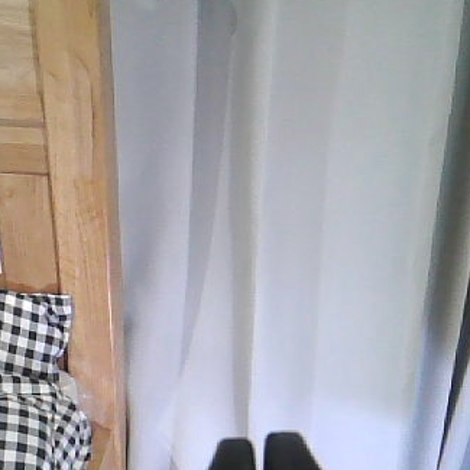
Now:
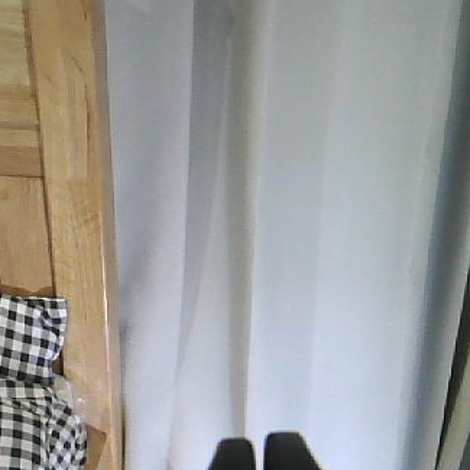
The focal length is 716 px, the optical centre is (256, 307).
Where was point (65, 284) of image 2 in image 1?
[70, 281]
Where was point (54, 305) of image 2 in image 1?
[59, 302]
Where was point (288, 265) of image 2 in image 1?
[291, 262]
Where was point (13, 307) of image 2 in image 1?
[19, 303]
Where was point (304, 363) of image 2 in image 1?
[307, 360]
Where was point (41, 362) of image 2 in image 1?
[46, 358]
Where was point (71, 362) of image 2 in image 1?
[76, 358]
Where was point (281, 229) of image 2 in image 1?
[284, 226]
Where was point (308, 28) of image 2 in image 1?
[312, 26]
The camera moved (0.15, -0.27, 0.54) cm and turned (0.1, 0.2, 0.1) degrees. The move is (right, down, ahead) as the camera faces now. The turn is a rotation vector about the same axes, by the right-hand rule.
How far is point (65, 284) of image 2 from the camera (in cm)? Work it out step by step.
In image 1: (70, 281)
Lens distortion: small
Without the rotation = (70, 281) rotated by (-0.1, -0.2, -0.1) degrees = (67, 283)
Disparity in x = 67 - 65 = 2 px, too small to triangulate
Depth by eye ≈ 83.9 cm
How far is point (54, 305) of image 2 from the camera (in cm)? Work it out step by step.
In image 1: (59, 302)
Lens distortion: small
Without the rotation = (59, 302) rotated by (-0.1, -0.2, -0.1) degrees = (56, 304)
Disparity in x = 56 - 54 = 2 px, too small to triangulate
Depth by eye ≈ 84.8 cm
